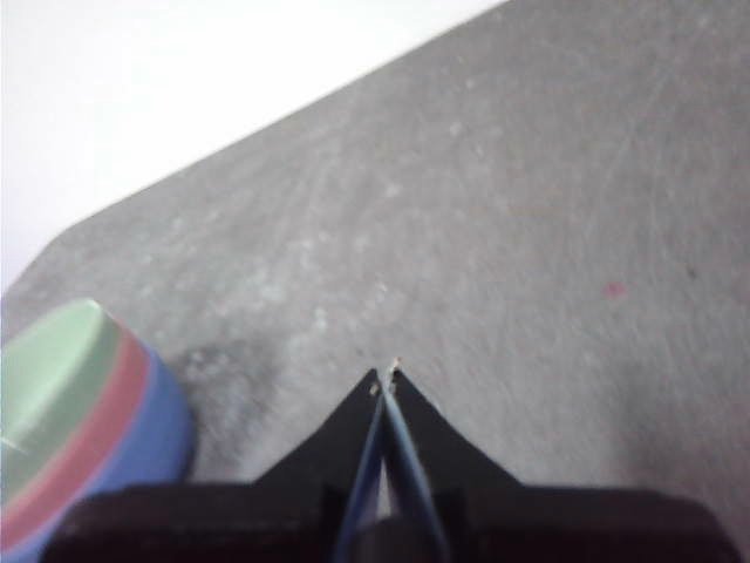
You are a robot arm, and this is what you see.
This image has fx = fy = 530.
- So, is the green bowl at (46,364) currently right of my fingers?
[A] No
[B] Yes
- A
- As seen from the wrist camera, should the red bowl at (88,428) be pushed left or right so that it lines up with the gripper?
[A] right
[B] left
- A
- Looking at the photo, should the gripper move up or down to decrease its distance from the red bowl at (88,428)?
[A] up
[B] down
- B
